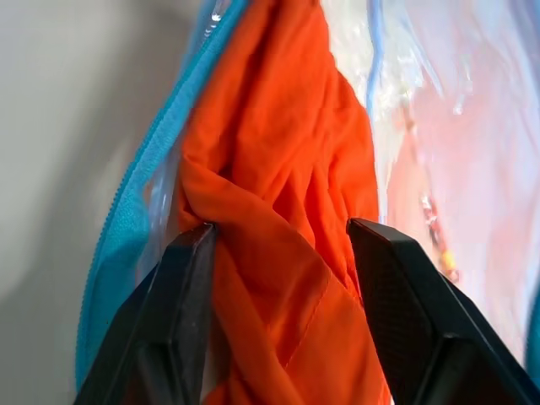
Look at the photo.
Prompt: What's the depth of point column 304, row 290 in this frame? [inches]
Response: Maybe 3.9 inches.

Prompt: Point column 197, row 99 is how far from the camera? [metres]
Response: 0.102 metres from the camera.

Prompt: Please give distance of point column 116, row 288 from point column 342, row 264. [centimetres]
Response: 7.9 centimetres

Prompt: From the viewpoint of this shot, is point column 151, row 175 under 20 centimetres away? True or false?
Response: True.

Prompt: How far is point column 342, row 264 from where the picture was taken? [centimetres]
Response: Roughly 12.6 centimetres from the viewpoint.

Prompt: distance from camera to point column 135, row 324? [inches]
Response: Approximately 2.4 inches.

